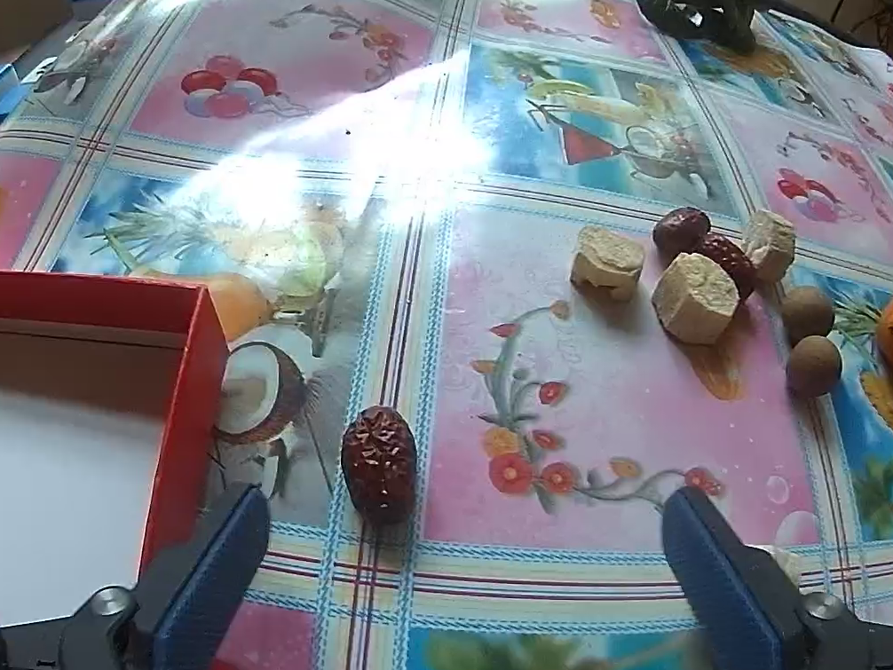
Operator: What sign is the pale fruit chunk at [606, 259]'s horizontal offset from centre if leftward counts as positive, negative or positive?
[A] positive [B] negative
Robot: B
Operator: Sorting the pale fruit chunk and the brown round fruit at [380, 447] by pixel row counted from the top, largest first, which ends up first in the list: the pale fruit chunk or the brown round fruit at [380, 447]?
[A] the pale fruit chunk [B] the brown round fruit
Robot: B
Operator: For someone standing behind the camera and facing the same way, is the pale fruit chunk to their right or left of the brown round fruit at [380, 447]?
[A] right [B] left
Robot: A
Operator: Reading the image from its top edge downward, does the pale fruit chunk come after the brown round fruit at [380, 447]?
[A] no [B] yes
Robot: A
